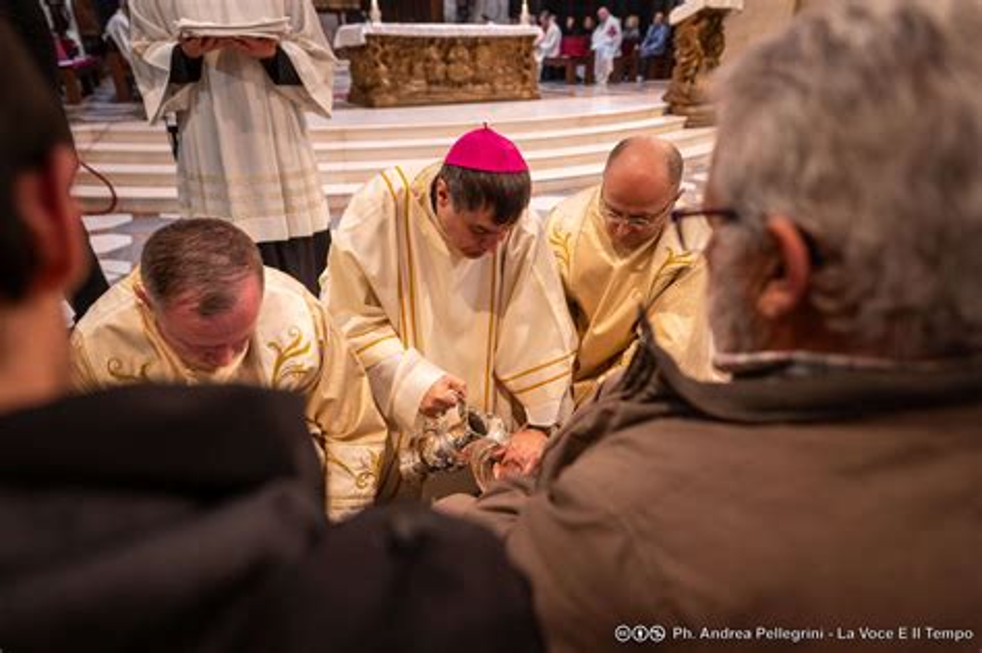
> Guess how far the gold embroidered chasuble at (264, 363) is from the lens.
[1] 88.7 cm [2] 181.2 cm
2
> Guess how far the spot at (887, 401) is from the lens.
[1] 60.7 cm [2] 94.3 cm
2
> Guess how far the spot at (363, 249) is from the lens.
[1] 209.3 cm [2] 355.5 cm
1
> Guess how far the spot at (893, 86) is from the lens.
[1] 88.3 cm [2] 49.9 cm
1
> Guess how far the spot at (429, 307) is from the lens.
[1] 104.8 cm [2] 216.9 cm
2
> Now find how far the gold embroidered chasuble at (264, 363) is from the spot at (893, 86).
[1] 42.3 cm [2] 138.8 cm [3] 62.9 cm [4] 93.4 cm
2
